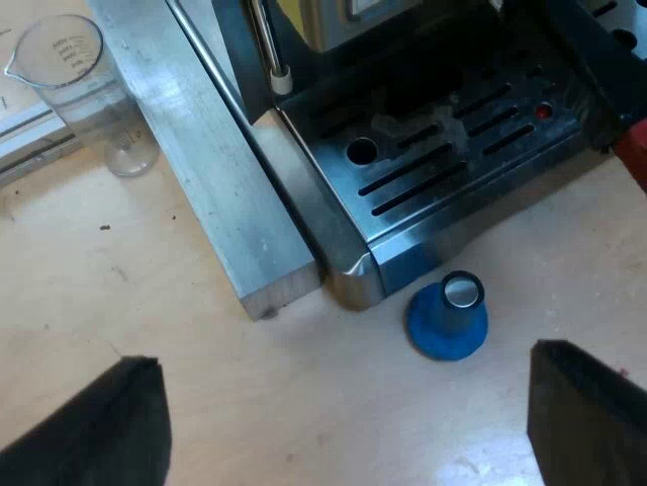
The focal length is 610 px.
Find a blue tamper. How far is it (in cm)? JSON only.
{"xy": [448, 316], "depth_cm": 33.9}
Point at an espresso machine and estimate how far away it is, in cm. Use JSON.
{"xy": [425, 131], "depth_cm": 38.3}
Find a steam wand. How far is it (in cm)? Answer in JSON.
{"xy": [270, 46], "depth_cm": 33.8}
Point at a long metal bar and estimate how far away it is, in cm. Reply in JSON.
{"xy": [202, 143], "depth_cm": 39.5}
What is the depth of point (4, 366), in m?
0.401
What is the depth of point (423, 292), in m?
0.392
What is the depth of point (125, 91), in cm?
39.0
